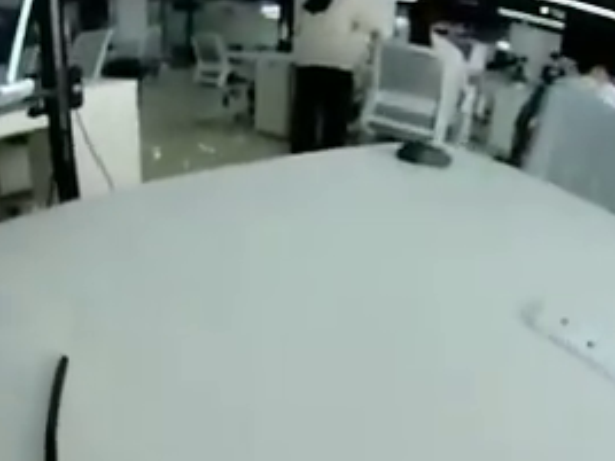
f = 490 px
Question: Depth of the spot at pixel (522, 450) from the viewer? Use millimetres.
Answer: 245

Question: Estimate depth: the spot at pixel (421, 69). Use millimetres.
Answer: 2574

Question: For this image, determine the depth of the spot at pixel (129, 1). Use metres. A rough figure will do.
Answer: 4.91

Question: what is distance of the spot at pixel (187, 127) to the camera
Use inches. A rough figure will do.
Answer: 167

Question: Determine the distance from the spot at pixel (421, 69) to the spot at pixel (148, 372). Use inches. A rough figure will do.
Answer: 103

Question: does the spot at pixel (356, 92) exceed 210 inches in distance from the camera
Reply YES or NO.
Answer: NO

